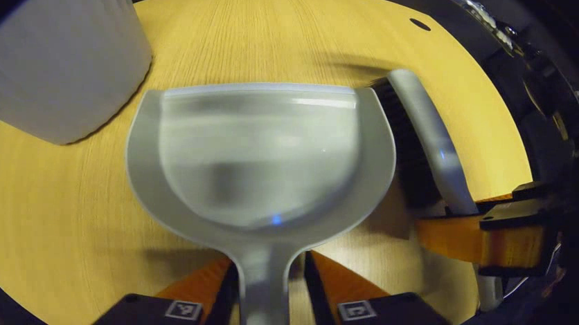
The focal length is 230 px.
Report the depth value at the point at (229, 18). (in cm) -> 20.7 cm.
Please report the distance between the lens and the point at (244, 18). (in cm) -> 20.9 cm.
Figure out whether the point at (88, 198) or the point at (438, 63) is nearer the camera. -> The point at (88, 198).
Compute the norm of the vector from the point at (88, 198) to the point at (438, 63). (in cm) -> 44.1 cm.
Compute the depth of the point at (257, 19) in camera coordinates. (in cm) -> 21.0 cm.
